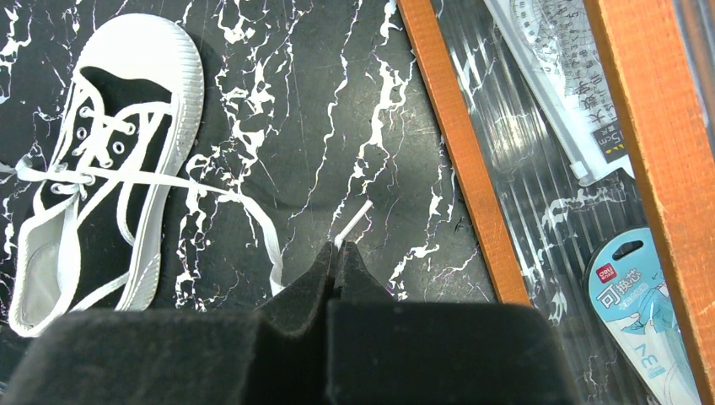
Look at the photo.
Distance of the blue packet at (637, 312) from the lens?
10.2 in
So how far away from us is the spot at pixel (193, 110) in this picture?
10.7 in
Report the depth value at the spot at pixel (292, 174).
11.6 in
